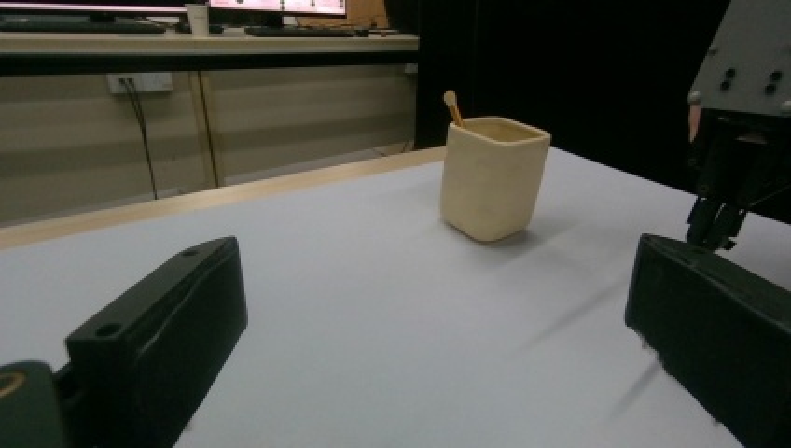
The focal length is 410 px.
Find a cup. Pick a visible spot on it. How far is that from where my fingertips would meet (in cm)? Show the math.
Where the fingertips would meet: at (430, 251), depth ~ 11.4 cm
Cup: at (499, 148), depth ~ 36.9 cm
Forward = object depth - fingertip depth = 36.9 - 11.4 = 25.5 cm
Right of the fingertips ~ 8.4 cm
Down from the fingertips ~ -7.7 cm
Distance = sqrt(forward**2 + right**2 + down**2) = sqrt(25.5**2 + 8.4**2 + (-7.7)**2) = 27.9 cm
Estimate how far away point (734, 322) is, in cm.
6.6
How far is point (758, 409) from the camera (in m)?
0.06
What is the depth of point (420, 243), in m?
0.42
